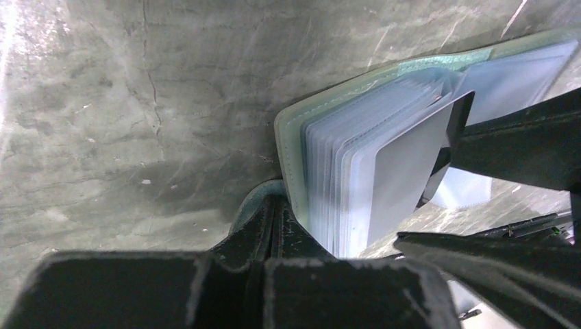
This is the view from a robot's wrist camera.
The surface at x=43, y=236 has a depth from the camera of 11.5 cm.
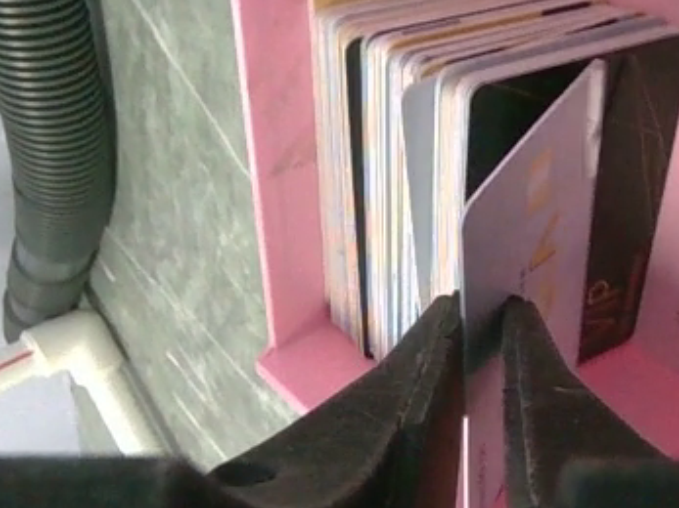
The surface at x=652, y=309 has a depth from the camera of 20.0 cm.
